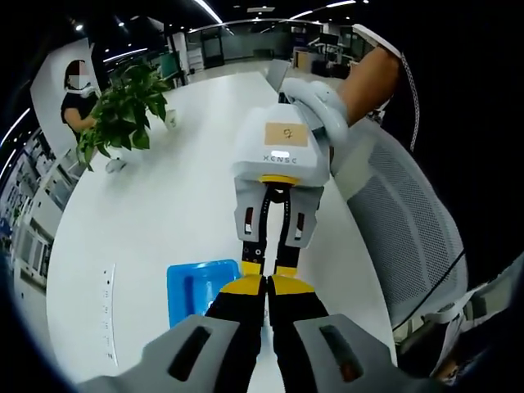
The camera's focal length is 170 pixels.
[INFO] the tan sticker near (288, 134) estimated length: 26 mm
